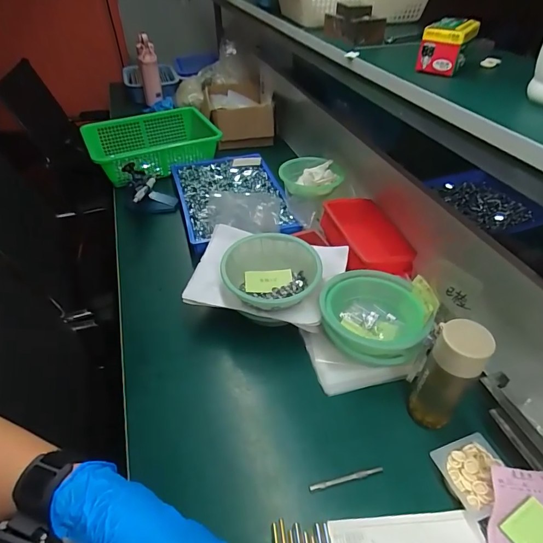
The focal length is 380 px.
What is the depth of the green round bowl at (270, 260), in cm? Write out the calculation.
Edges: (220, 271), (322, 271)
True span ≈ 20.1 cm
Span in pixels = 322 - 220 = 102 px
Distance from the camera = focal length * true span / span in pixels = 380 * 20.1 / 102 = 74.9 cm
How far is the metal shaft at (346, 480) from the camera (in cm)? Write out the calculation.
Edges: (309, 489), (382, 468)
True span ≈ 11.1 cm
Span in pixels = sqrt((382 - 309)^2 + (489 - 468)^2) = 76 px
Distance from the camera = focal length * true span / span in pixels = 380 * 11.1 / 76 = 55.5 cm
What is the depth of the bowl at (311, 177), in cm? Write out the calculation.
Edges: (279, 177), (343, 177)
True span ≈ 16.5 cm
Span in pixels = 343 - 279 = 64 px
Distance from the camera = focal length * true span / span in pixels = 380 * 16.5 / 64 = 98.0 cm
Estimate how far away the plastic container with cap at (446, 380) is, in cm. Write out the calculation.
Edges: (474, 321), (429, 428)
True span ≈ 17.3 cm
Span in pixels = sqrt((474 - 429)^2 + (428 - 321)^2) = 116 px
Distance from the camera = focal length * true span / span in pixels = 380 * 17.3 / 116 = 56.7 cm
